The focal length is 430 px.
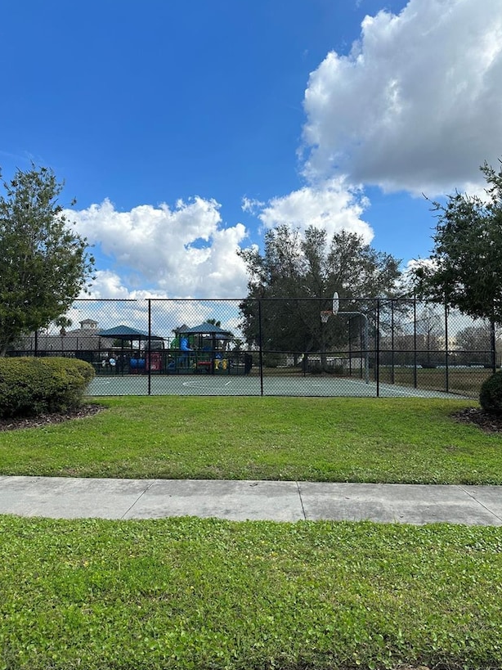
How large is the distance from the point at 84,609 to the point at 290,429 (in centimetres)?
507

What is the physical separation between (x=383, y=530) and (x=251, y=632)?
5.34 ft

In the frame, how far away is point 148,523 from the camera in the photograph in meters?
3.58

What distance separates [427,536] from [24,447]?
5.46 m

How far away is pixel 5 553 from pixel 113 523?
82cm

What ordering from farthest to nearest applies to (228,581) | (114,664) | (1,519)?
(1,519), (228,581), (114,664)

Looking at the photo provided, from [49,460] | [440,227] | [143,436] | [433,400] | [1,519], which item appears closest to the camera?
[1,519]

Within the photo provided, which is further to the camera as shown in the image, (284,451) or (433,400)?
(433,400)

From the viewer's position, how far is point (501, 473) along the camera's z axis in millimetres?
5054

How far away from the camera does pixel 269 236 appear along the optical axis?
101 feet

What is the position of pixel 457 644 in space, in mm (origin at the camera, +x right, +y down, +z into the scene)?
(1022, 1531, 2155)

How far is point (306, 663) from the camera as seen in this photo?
205cm

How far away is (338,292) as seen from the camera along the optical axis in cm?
2787

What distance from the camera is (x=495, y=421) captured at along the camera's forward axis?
7737mm

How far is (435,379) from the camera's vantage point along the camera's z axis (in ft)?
50.9

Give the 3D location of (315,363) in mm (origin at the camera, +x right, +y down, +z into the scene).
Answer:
(2925, 1306, 19702)

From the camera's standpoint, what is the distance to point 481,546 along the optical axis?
125 inches

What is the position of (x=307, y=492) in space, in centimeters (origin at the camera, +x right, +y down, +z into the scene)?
(58, 161, 445)

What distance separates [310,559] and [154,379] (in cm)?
1492

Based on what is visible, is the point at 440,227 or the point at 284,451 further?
the point at 440,227

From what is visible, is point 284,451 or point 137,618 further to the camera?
point 284,451

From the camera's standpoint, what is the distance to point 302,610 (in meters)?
2.36

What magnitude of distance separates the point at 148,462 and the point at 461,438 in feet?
15.5
